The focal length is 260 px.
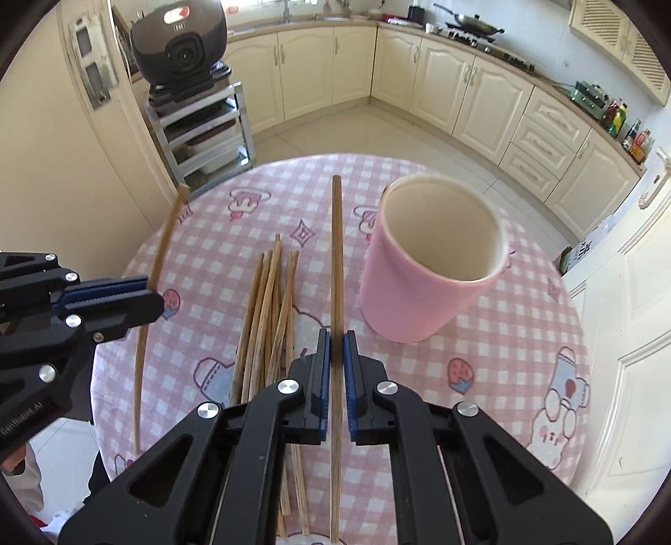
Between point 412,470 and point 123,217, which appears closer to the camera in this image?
point 412,470

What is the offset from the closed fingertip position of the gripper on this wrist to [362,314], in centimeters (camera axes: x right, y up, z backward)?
(2.1, 0.2, -8.3)

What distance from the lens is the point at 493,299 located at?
0.722ft

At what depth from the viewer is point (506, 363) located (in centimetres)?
18.8

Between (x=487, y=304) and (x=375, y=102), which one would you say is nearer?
(x=487, y=304)

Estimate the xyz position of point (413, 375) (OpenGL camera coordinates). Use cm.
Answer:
(6.1, -8.1, -18.7)

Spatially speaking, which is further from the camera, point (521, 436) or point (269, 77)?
point (269, 77)

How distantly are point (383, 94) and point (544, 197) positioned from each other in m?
1.434

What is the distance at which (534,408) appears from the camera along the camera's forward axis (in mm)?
162

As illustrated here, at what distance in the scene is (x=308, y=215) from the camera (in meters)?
0.265

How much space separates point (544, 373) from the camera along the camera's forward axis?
179mm

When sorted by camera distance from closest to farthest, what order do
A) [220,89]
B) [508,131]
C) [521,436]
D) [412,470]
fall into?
[412,470] → [521,436] → [220,89] → [508,131]

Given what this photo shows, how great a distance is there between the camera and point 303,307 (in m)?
0.215

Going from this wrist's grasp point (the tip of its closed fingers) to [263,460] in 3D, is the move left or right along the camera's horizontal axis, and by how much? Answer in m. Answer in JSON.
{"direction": "left", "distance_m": 0.018}

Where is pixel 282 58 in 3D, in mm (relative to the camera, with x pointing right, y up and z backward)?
(-311, 1241, -1096)

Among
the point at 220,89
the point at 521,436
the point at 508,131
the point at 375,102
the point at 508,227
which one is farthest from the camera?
the point at 375,102

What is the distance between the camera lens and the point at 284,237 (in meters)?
0.250

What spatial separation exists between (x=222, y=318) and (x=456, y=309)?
182mm

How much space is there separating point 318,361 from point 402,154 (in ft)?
5.291

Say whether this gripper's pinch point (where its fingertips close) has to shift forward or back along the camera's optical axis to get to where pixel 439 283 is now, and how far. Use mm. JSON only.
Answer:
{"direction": "back", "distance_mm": 19}

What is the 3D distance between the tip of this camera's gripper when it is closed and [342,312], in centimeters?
1.6

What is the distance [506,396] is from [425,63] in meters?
1.914

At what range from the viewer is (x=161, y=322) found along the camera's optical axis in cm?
20.0

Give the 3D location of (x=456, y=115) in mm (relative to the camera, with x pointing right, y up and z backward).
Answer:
(814, 1063, -1376)

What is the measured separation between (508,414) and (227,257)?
30.1 centimetres

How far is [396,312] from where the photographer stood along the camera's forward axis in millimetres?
159

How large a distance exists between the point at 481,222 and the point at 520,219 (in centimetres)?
150.1
